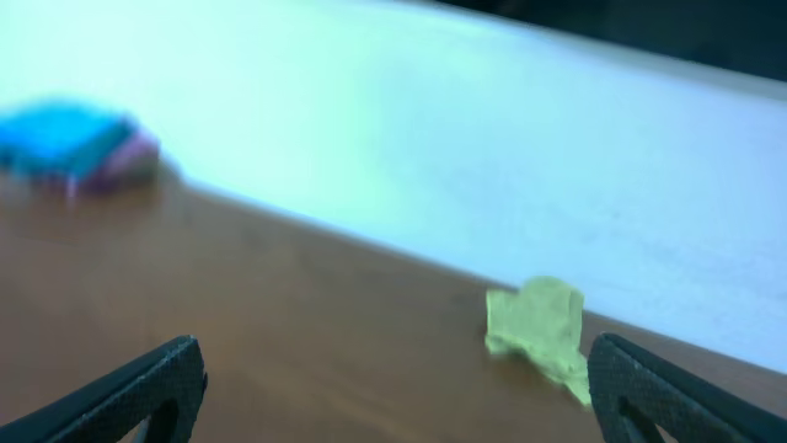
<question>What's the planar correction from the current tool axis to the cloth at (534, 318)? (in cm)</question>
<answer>right by 18 cm; down by 25 cm</answer>
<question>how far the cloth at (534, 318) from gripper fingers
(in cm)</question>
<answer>45 cm</answer>
